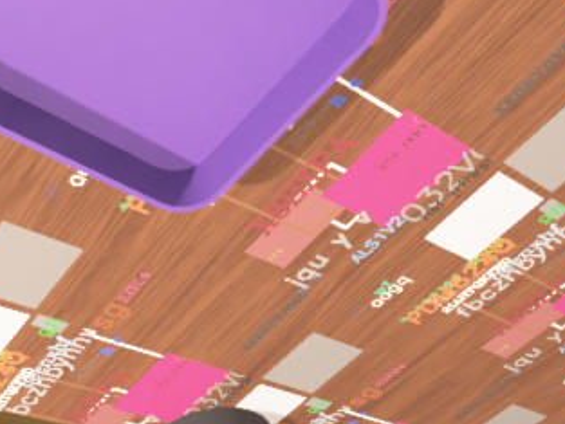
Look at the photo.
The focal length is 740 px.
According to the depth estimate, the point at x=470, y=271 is 47.2 centimeters from the camera.
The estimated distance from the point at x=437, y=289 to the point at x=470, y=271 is 2.3 centimeters.
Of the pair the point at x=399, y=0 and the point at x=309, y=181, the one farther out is the point at x=309, y=181.
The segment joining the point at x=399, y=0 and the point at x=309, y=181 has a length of 10.5 centimeters.
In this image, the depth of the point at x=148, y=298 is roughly 42.2 centimeters.
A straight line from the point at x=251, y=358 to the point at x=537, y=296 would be 19.1 centimeters long.
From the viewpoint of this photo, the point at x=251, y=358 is 48.4 centimeters away.
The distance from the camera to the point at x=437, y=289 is 47.7 centimeters.
